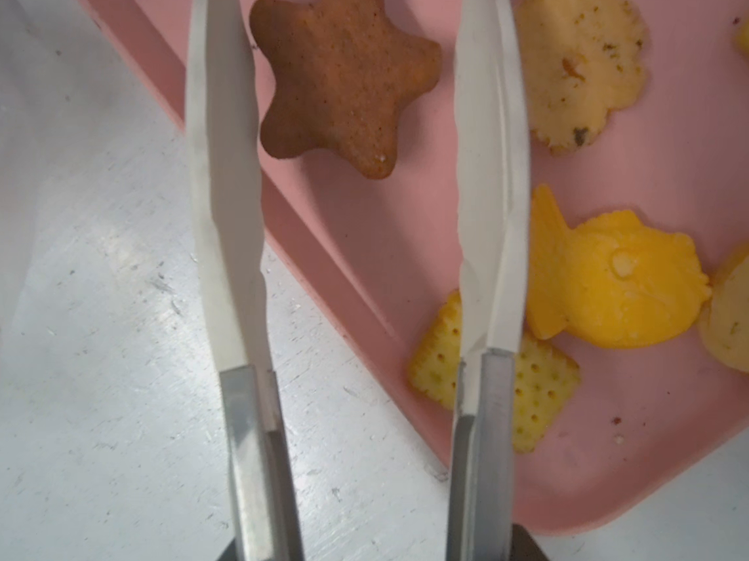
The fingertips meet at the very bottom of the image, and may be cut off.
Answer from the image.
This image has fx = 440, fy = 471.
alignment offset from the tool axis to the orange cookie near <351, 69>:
left: 0.003 meters, up: 0.087 meters
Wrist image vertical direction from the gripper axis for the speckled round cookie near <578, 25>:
up
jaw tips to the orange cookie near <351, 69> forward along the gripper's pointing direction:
0.076 meters
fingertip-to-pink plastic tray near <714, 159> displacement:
right: 0.107 meters, up: 0.065 meters, forward: 0.077 meters
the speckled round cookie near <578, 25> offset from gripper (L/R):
right: 0.061 meters
